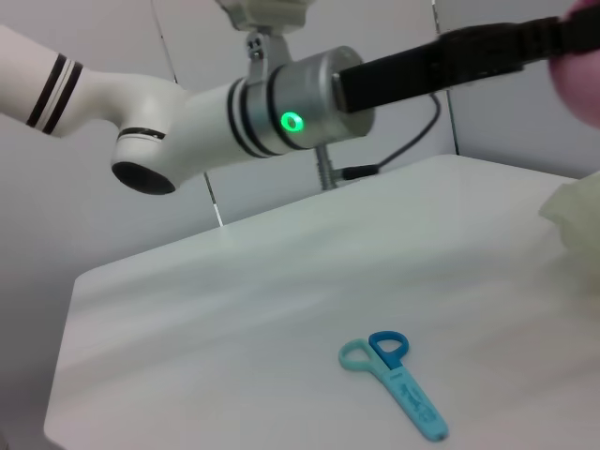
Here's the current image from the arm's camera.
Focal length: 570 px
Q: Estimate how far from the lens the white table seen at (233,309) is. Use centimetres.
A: 55.8
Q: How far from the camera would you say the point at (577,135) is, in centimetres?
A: 66.6
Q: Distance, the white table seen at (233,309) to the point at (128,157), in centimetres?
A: 18.7
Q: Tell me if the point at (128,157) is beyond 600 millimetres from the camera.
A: No.
